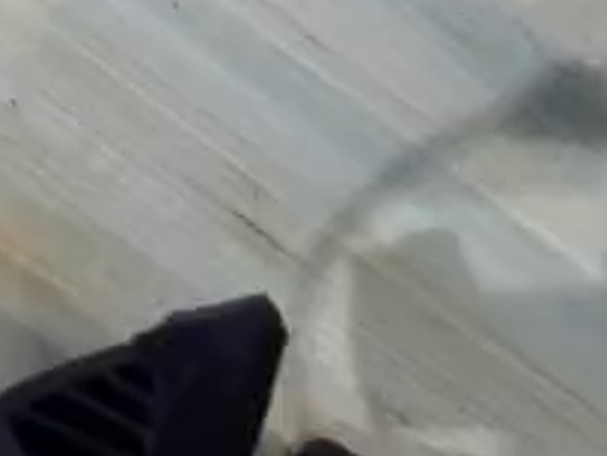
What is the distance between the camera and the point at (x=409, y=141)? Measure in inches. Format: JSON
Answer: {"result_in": 13.7}
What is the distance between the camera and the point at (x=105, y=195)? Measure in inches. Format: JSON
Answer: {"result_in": 14.8}
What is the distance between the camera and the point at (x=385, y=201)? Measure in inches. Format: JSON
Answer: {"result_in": 13.9}
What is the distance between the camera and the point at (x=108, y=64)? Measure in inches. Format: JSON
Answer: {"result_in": 14.5}
